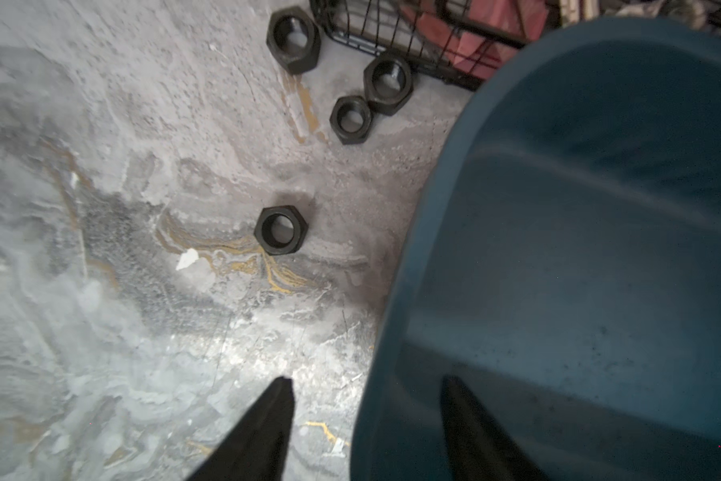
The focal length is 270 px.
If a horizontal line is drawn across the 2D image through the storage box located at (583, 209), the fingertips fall below it.
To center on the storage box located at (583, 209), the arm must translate right.
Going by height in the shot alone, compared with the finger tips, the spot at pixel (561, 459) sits lower.
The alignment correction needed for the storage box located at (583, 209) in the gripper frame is 10.7 centimeters to the right and 3.9 centimeters up.
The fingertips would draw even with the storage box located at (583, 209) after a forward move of 6.6 centimeters.
